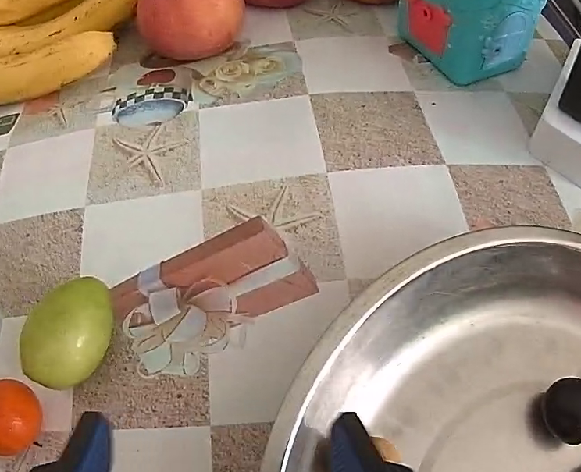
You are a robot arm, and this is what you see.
Which has the lower depth value, the surface at <577, 86> or the single green pear-shaped fruit at <67, 330>?
the single green pear-shaped fruit at <67, 330>

Which has the lower depth value, the surface at <83, 267> or the surface at <325, 360>?
the surface at <325, 360>

Which has the lower depth value, the surface at <265, 49> or the surface at <558, 147>?
the surface at <558, 147>

depth of the surface at <386, 33>
Roughly is fine.
around 31 cm

Would you say the surface at <466, 83> sits under 10 cm away from the camera?
no

distance from the surface at <386, 33> to the single green pear-shaped fruit at <67, 330>? Roughly is fine.
around 28 cm

